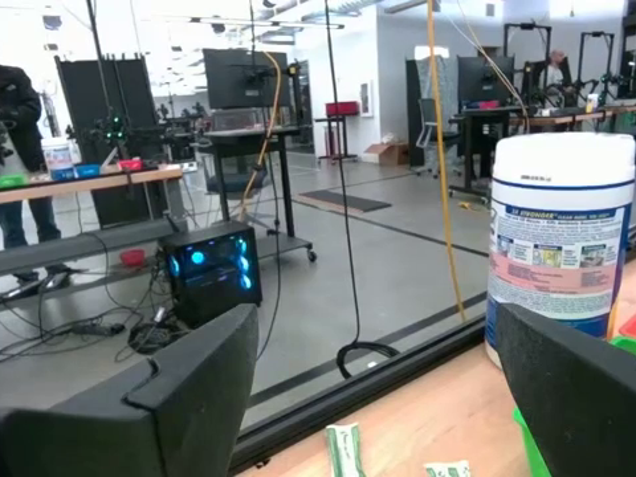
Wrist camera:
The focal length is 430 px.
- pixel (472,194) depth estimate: 145.9 inches.
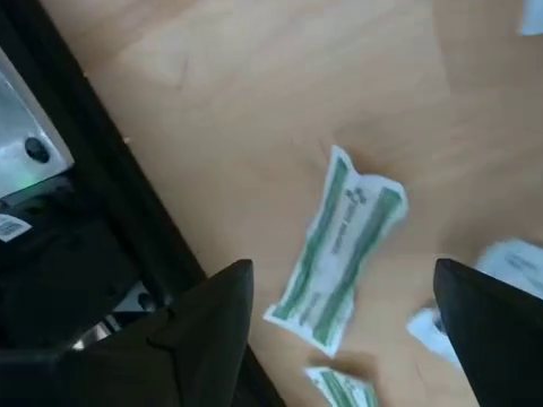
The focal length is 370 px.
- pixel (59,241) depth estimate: 4.6 inches.
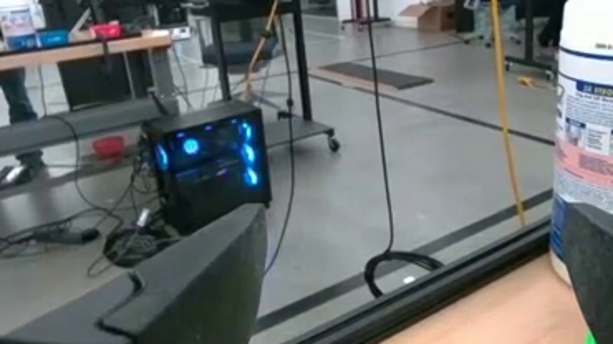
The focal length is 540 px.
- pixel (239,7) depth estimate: 92.0 inches.
